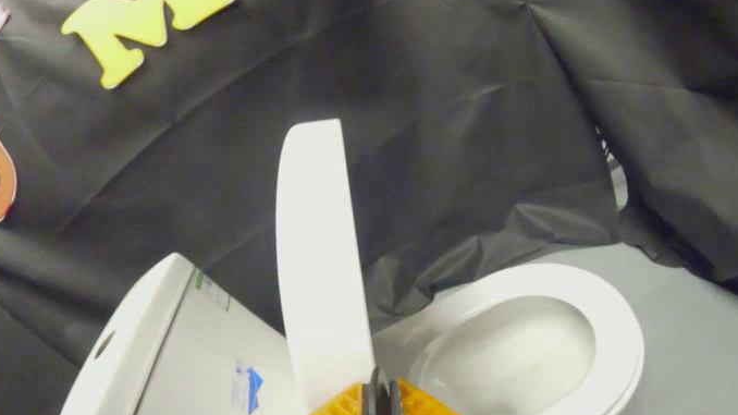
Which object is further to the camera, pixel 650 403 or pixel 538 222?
pixel 538 222

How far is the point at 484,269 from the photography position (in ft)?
3.830

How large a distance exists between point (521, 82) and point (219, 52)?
0.853 metres

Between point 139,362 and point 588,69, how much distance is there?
3.655ft

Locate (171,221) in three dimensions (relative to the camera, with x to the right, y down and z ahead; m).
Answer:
(-0.545, 0.029, 0.858)

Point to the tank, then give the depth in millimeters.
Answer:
(183, 373), 295 millimeters

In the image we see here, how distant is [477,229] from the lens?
3.935 feet

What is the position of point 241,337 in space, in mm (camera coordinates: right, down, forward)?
(-187, 209, 450)

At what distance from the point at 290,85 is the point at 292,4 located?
273 mm

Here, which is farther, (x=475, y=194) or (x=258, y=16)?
(x=475, y=194)

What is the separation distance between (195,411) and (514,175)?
1.127m

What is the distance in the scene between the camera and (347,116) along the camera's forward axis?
96.6cm

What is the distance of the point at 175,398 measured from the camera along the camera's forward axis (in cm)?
25.7

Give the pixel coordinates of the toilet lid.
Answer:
[320, 252]

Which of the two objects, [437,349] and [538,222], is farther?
[538,222]

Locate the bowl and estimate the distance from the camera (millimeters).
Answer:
(509, 357), 499 millimeters

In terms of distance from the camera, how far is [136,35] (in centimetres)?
60.5

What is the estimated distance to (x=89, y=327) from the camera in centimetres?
77.8

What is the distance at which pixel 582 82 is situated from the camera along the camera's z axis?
78.6 centimetres

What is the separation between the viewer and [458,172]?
1.132m

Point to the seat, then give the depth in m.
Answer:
(609, 340), 0.321 m
